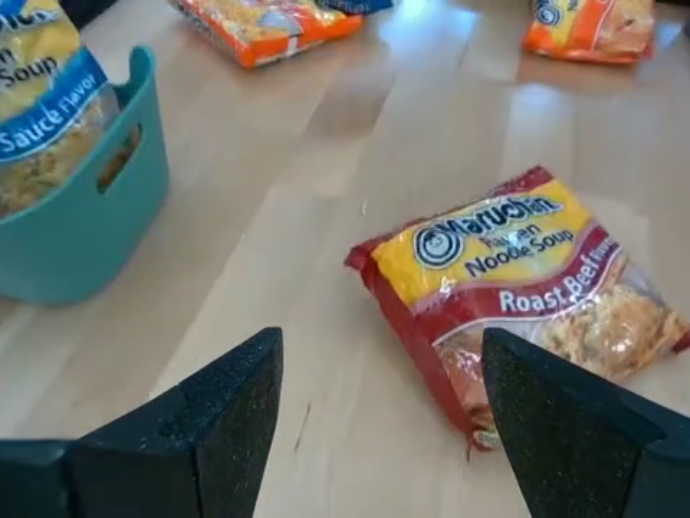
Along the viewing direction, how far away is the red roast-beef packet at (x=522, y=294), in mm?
211 mm
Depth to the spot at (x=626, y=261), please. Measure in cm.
23.1 cm
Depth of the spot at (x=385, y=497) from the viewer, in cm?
19.7 cm
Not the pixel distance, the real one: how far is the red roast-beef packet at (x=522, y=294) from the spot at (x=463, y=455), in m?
0.077 m
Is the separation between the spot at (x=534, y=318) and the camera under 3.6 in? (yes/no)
no
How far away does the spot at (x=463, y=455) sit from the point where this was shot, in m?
0.208 m
